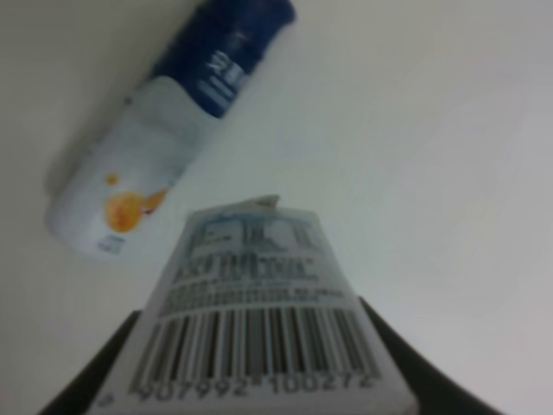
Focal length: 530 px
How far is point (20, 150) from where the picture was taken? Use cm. 33.0
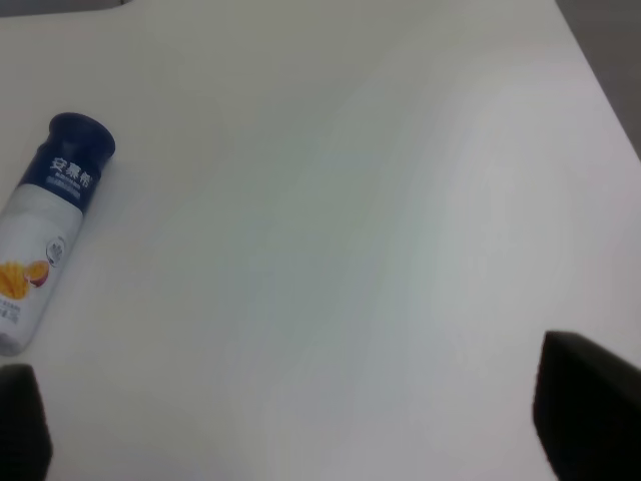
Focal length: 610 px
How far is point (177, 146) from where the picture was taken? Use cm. 51.2
